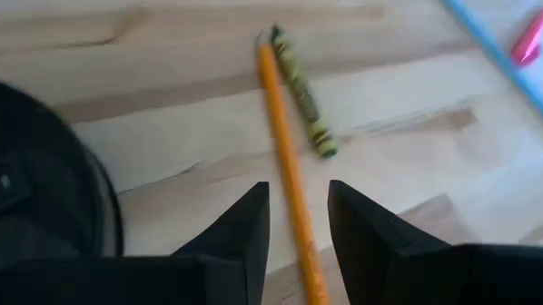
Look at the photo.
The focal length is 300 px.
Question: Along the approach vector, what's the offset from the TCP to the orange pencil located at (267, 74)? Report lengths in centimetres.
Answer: about 8.8cm

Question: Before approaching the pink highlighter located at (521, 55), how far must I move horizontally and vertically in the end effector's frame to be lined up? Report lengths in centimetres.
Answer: right 22.9cm, up 3.7cm

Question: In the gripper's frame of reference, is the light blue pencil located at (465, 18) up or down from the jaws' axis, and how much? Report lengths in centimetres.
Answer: up 7.1cm

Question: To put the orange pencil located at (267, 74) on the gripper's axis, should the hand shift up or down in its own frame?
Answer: up

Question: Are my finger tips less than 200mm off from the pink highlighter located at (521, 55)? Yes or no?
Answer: no

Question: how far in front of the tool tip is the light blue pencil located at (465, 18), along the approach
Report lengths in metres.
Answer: about 0.227m

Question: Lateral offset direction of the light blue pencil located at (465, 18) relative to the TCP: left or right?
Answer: right

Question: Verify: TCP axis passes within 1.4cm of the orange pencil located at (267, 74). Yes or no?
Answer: no

